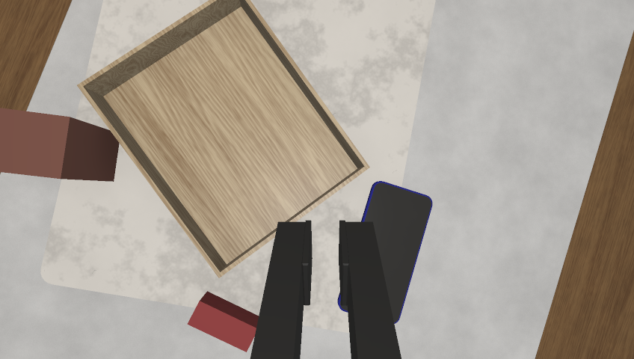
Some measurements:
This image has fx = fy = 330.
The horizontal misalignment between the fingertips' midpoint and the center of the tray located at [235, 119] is 11.5 cm.
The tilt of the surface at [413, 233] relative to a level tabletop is 0°.
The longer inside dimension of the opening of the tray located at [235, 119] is 22.8 cm.
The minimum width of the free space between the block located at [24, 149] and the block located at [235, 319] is 15.9 cm.
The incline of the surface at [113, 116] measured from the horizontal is 89°.
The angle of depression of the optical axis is 85°.
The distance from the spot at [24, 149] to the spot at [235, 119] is 18.5 cm.
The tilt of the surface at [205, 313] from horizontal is 0°.
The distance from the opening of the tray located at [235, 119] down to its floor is 3.5 cm.
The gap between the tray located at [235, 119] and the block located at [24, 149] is 0.6 cm.
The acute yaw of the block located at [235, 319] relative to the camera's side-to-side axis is 27°.
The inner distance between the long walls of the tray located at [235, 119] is 18.3 cm.
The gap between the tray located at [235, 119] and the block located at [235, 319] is 3.1 cm.
